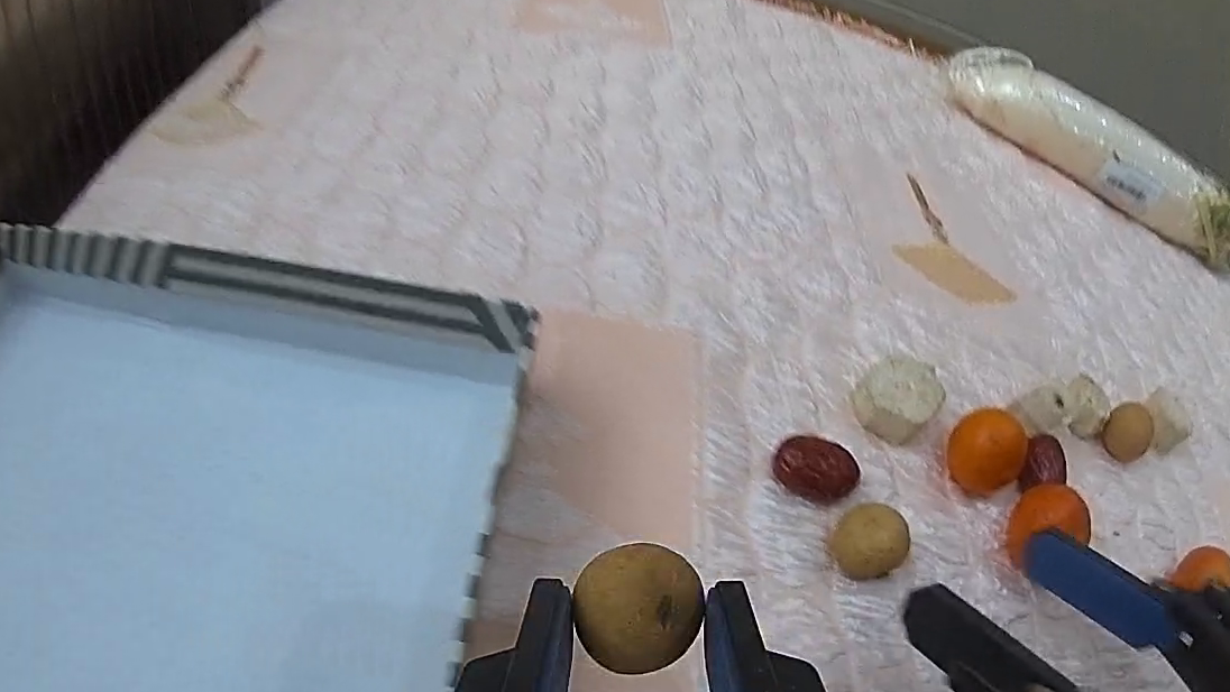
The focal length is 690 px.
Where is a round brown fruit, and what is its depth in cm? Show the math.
Location: (641, 623)
Opposite edges: (634, 543), (642, 675)
Span in pixels = √((642 - 634)² + (675 - 543)²) = 132 px
Physical span ≈ 2.3 cm
Distance from the camera = focal length · physical span / span in pixels = 690 · 2.3 / 132 = 12.0 cm
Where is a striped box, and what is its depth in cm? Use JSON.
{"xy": [330, 292], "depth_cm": 18.9}
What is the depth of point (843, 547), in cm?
19.8
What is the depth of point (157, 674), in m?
0.142
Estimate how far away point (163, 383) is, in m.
0.187
